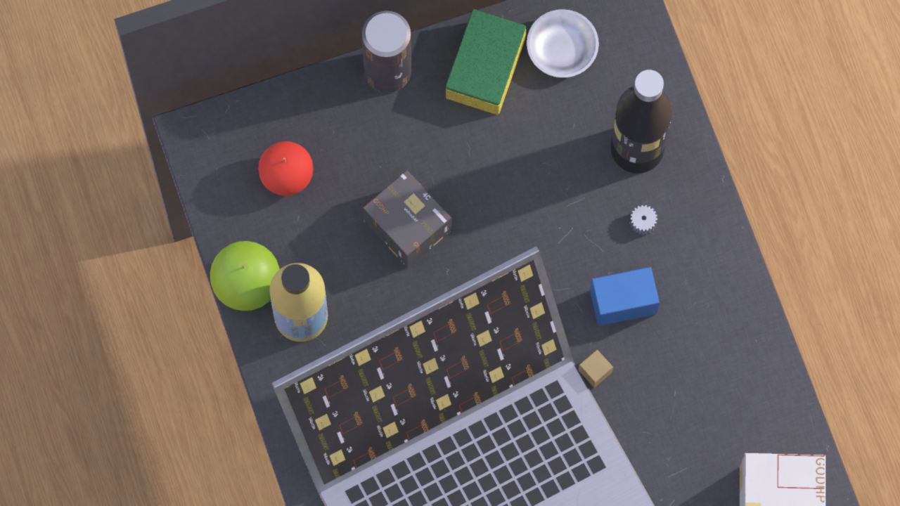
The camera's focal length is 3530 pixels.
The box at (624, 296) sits 3.9 m from the camera.
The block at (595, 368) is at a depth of 3.9 m.
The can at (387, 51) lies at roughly 3.8 m from the camera.
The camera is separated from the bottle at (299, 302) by 3.8 m.
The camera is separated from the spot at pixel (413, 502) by 3.8 m.
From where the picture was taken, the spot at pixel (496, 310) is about 3.8 m away.
